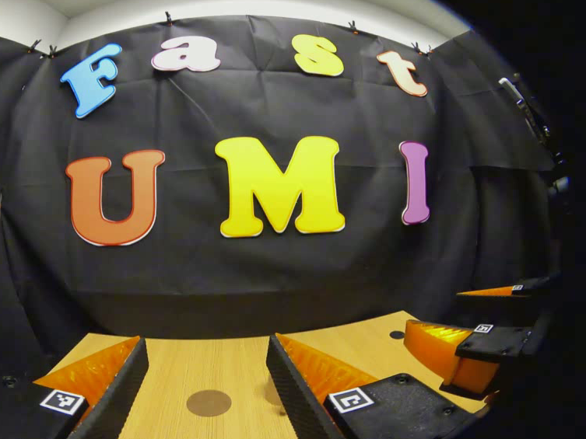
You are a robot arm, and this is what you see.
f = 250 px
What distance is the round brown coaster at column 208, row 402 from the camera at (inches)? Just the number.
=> 12
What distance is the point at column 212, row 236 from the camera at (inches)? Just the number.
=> 22
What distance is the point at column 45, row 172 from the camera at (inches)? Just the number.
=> 16
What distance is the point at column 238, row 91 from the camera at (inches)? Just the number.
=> 23
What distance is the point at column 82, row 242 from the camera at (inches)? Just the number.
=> 18
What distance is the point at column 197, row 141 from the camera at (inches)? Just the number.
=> 22
